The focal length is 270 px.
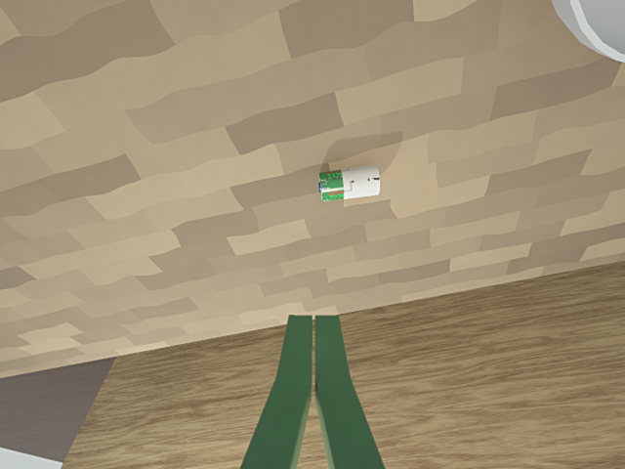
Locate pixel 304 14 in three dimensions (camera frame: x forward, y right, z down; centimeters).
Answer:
(17.5, -0.5, -14.1)

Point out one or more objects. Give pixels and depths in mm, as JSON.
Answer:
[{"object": "battery", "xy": [349, 183], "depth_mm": 229}]

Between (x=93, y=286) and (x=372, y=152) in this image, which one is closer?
(x=372, y=152)

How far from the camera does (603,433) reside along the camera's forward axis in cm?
44.7

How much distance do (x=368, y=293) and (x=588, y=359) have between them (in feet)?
1.67

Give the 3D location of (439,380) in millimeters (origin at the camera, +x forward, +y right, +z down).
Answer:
(559, 261, 299)

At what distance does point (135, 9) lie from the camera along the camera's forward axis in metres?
0.17

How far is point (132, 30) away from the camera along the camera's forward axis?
17.6cm

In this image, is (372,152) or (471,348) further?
(471,348)

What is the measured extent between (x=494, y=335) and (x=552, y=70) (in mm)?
566

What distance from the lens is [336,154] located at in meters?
0.24

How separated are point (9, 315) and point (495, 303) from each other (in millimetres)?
884

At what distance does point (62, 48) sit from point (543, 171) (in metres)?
0.40

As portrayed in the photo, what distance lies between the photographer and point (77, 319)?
1.209 feet

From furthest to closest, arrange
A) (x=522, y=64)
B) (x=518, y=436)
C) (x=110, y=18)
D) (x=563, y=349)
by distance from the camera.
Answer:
(x=563, y=349)
(x=518, y=436)
(x=522, y=64)
(x=110, y=18)

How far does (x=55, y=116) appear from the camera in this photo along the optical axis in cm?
20.6

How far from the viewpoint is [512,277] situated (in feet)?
1.19

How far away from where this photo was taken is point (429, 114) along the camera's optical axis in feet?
0.72
